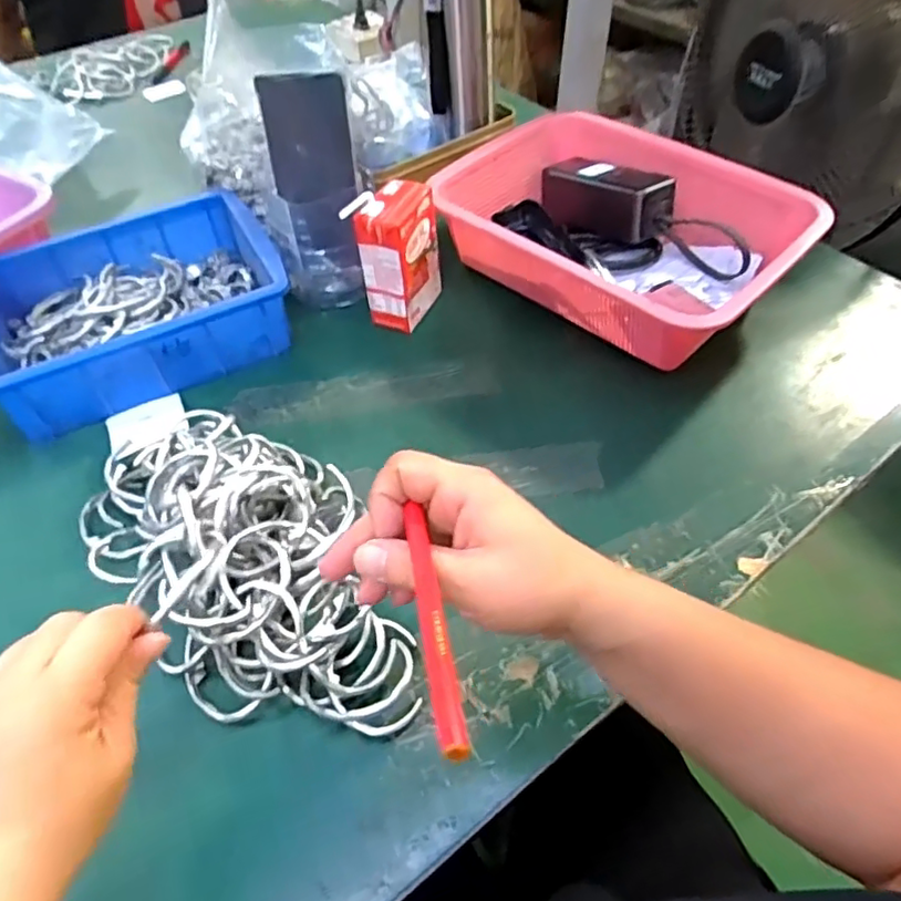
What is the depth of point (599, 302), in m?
0.552
